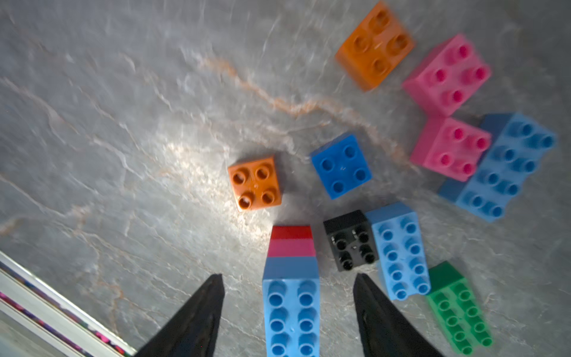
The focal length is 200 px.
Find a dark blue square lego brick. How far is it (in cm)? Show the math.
Location: (337, 159)
Endpoints: (330, 142), (353, 188)
Span in pixels = sqrt((353 - 330)^2 + (188 - 142)^2) = 51 px
Real span: about 3.3 cm
Distance from the camera = focal length * real span / span in pixels = 200 * 3.3 / 51 = 12.9 cm
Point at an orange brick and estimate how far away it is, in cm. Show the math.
Location: (379, 42)
Endpoints: (355, 29), (395, 67)
Span in pixels = sqrt((395 - 355)^2 + (67 - 29)^2) = 55 px
Real span: about 3.2 cm
Distance from the camera = focal length * real span / span in pixels = 200 * 3.2 / 55 = 11.6 cm
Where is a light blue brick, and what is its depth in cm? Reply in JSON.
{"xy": [403, 269], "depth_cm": 14.9}
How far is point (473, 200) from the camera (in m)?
0.137
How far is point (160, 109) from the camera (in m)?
0.146
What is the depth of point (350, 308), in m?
0.182
